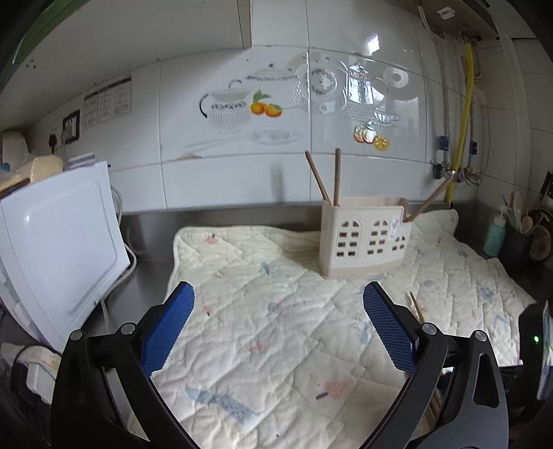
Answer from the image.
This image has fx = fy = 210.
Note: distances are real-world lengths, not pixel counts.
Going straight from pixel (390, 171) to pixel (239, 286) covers 0.437 meters.
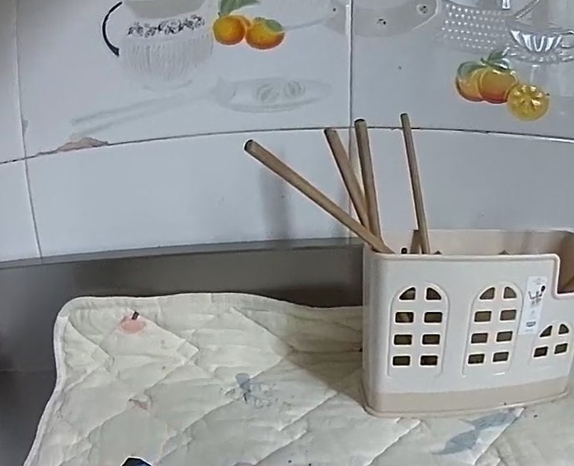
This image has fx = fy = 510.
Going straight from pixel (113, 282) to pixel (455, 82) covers 0.386 meters.
